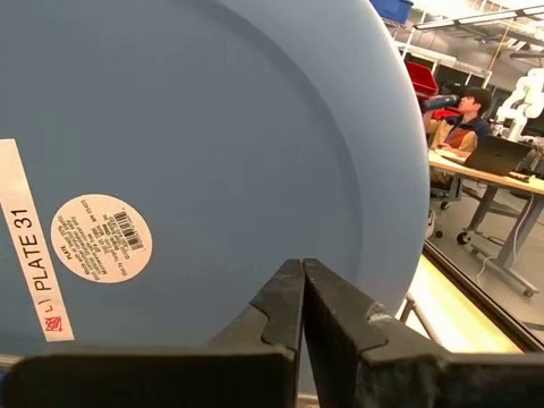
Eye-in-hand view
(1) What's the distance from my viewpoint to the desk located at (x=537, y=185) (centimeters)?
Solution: It's 249.8 centimeters away.
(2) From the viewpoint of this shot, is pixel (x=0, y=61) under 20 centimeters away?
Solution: yes
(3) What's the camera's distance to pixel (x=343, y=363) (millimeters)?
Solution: It's about 65 millimeters away.
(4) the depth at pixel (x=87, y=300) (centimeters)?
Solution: About 14.7 centimeters.
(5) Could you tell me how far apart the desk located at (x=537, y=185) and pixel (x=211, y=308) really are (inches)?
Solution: Around 117.4 inches.
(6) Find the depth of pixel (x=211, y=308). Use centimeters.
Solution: About 15.2 centimeters from the camera.
